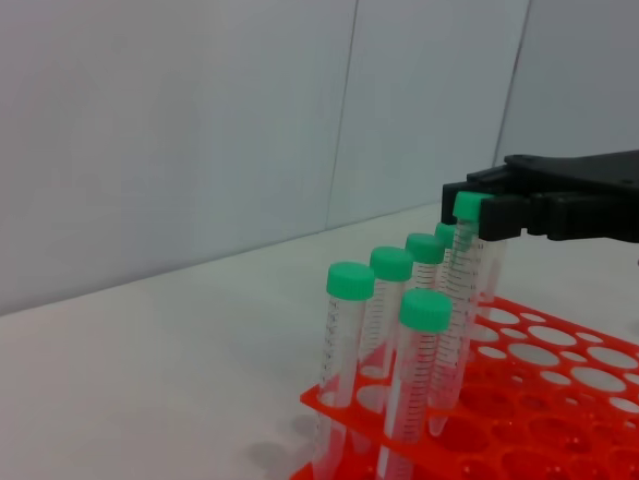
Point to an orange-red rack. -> x=570, y=415
